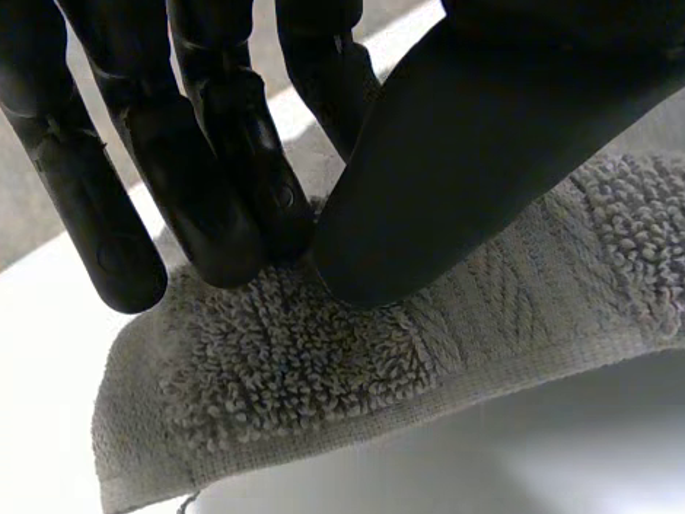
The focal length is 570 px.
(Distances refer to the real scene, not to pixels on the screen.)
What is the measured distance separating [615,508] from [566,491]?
0.036 ft

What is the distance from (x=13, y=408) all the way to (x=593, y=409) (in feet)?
1.015

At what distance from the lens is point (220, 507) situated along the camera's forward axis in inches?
7.18

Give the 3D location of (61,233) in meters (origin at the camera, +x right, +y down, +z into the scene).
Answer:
(-0.310, -0.026, 0.610)

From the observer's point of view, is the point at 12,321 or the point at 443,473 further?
the point at 12,321

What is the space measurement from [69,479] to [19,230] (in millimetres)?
447

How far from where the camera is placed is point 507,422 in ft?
0.530

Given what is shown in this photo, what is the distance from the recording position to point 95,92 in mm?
582

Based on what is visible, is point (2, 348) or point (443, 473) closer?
point (443, 473)

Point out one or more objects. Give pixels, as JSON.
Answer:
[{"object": "towel", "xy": [308, 361]}]

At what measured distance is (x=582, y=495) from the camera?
0.136 meters

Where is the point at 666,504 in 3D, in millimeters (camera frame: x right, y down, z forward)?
(71, 54, 128)

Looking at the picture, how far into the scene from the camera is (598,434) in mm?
148

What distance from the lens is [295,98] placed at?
611mm

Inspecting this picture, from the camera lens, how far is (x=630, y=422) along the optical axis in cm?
14.7

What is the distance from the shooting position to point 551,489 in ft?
0.460

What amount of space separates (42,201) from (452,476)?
580 mm
